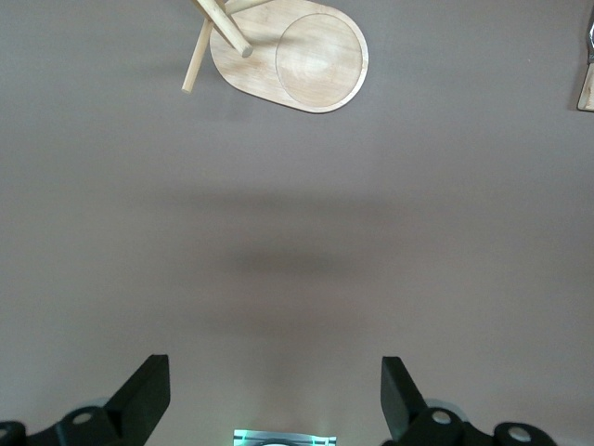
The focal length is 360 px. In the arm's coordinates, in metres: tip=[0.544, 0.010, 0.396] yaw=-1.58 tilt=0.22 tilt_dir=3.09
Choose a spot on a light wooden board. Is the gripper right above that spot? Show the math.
Light wooden board: pixel (308, 62)
Spot straight below the gripper: (295, 187)
Error right in the image ≈ 0.023 m
Error up in the image ≈ 0.173 m
Image right, in the arm's axes = (cos(yaw), sin(yaw)) = (cos(-1.58), sin(-1.58)) = (-0.009, -1.000)
Image up, in the arm's axes = (-sin(yaw), cos(yaw)) = (1.000, -0.009)
Move = error right * image right + error up * image up = 0.023 * (-0.009, -1.000) + 0.173 * (1.000, -0.009) = (0.173, -0.025) m
Target = tip + move = (0.544, 0.010) + (0.173, -0.025) = (0.717, -0.015) m
Length of the move = sqrt(0.173^2 + (-0.025)^2) = 0.175 m
Lined up (within 0.02 m)? 0.175 >= 0.02, so no
